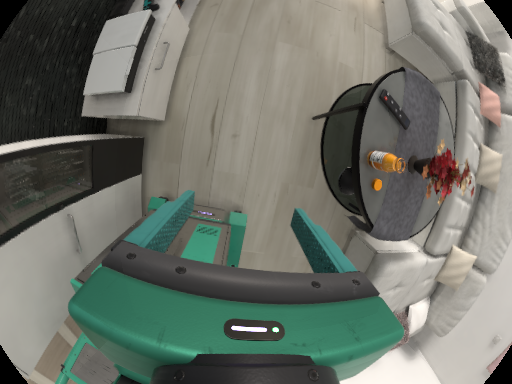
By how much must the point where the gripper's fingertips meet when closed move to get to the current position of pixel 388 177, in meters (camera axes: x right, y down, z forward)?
(0.489, -0.072, 0.314)

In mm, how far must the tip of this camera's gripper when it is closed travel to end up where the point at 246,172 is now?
769

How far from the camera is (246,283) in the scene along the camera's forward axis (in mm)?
65

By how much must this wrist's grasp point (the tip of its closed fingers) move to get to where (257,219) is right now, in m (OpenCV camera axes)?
(0.023, 0.142, 0.839)

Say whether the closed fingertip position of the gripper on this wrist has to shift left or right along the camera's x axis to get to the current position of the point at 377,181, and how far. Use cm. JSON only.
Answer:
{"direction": "right", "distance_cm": 42.1}

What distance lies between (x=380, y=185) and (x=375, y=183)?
0.03 metres

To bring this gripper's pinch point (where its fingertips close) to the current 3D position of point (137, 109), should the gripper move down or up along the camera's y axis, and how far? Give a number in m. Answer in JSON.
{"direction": "up", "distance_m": 0.354}

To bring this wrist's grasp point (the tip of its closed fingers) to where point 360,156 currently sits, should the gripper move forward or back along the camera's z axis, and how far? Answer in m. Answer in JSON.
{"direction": "forward", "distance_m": 0.288}

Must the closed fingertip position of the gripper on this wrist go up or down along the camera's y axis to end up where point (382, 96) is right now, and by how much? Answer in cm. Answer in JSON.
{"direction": "up", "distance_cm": 33.2}

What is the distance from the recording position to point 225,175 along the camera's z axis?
96.3 centimetres

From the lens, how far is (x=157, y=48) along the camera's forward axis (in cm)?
51.4

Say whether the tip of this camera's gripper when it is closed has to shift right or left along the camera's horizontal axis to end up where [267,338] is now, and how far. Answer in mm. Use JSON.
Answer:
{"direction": "right", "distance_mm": 17}

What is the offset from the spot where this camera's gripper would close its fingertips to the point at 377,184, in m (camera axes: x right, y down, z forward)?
(0.423, -0.045, 0.302)

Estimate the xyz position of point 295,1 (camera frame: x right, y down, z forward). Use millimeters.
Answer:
(253, -1218, 659)

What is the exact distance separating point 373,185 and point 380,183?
0.03 meters

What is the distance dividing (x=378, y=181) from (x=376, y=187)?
0.02m

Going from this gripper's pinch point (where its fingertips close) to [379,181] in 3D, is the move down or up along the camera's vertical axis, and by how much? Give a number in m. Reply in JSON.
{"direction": "up", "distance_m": 0.055}

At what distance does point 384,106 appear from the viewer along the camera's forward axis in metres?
0.45

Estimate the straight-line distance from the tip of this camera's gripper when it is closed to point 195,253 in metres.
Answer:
0.40

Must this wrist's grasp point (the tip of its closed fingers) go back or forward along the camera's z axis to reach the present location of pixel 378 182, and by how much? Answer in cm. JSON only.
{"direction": "forward", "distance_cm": 30.1}
